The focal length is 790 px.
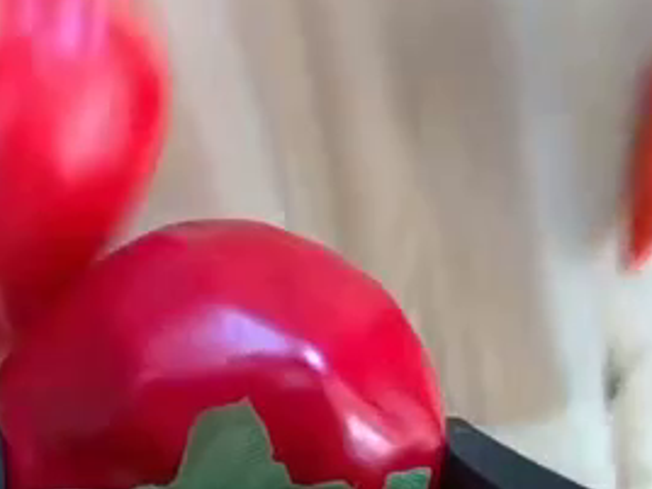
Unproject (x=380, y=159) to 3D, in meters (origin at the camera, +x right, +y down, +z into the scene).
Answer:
(0.013, -0.021, 0.212)

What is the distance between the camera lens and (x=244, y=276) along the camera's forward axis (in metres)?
0.093

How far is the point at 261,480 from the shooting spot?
83 mm

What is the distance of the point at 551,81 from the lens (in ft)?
0.721

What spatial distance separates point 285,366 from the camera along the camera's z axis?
87 millimetres

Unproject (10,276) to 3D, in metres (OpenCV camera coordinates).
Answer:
(-0.053, 0.005, 0.125)

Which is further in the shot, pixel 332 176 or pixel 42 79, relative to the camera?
pixel 332 176

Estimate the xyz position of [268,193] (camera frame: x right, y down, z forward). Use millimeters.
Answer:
(-15, -13, 205)

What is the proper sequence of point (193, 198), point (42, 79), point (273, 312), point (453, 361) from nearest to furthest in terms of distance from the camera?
point (273, 312) → point (42, 79) → point (193, 198) → point (453, 361)

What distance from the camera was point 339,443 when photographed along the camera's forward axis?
87 millimetres

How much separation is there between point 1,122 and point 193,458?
66 mm

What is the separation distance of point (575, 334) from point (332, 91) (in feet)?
0.348

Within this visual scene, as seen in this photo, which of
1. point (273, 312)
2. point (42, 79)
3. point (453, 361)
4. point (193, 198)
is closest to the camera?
point (273, 312)

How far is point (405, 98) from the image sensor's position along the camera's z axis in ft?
0.686

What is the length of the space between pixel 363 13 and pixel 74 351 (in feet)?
0.441

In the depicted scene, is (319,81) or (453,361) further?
(453,361)

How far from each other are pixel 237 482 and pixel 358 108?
0.137m

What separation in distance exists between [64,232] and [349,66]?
0.317ft

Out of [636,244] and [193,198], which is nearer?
[193,198]

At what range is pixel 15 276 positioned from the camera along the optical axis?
0.413 feet

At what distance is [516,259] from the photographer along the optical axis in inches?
9.20

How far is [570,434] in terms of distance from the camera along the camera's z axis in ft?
0.854
